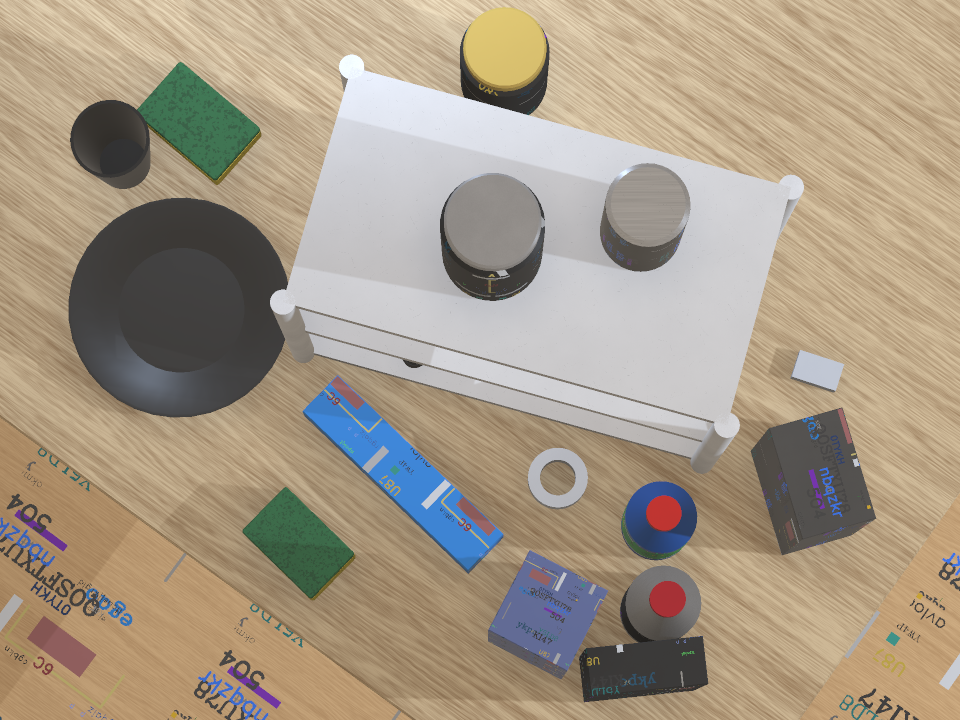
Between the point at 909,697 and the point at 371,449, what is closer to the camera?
the point at 371,449

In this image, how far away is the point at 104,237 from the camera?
2.71 meters

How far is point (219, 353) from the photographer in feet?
8.88

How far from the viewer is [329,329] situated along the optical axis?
256.4 cm

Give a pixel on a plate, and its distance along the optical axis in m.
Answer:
(177, 307), 2.711 m

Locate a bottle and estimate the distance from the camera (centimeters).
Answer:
[658, 520], 256.0 centimeters

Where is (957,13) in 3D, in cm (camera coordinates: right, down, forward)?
(43.9, -31.9, 275.3)

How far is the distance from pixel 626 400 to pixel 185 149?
47.7 cm

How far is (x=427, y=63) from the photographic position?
2.75 m

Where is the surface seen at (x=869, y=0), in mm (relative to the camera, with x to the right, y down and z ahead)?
(359, -331, 2755)

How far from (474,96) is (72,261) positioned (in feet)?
1.30

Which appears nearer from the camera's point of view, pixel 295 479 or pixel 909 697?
pixel 295 479

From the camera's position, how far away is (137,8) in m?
2.75

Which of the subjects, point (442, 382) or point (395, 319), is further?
point (442, 382)

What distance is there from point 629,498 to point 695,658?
239 millimetres

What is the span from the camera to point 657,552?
102.17 inches

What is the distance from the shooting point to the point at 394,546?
268.5 centimetres

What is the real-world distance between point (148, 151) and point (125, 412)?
0.24 metres

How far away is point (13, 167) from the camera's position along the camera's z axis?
107.64 inches
